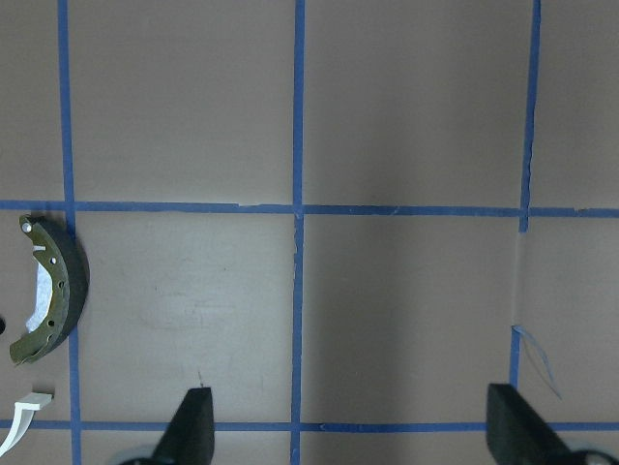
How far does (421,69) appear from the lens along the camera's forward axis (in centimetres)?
45.9

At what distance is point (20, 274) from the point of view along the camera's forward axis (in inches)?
18.87

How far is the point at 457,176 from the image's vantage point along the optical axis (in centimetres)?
47.7

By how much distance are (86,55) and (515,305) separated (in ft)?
1.708

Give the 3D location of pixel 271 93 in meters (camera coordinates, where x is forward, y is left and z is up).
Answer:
(0.458, 0.047, 0.143)

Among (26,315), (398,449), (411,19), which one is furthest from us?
(398,449)

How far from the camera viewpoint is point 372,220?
0.482 metres

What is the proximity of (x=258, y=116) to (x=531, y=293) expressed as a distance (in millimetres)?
352

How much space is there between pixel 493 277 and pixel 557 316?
0.289ft

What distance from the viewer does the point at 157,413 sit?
1.661 ft

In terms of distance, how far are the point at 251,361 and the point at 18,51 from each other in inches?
15.60

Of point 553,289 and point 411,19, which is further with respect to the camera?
point 553,289

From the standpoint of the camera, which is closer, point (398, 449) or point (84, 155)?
point (84, 155)

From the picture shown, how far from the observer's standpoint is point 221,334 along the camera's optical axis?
19.52 inches

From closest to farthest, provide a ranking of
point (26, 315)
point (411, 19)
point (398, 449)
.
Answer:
point (411, 19)
point (26, 315)
point (398, 449)

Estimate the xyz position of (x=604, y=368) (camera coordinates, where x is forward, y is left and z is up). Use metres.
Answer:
(0.516, -0.329, -0.154)

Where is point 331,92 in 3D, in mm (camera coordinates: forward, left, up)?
(460, -14, 145)

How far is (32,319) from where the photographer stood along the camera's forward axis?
47.8cm

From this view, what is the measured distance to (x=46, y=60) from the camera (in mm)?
447

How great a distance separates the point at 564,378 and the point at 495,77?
0.344 m

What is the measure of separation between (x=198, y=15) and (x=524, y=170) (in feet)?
1.212

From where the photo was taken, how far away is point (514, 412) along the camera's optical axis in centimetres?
12.3
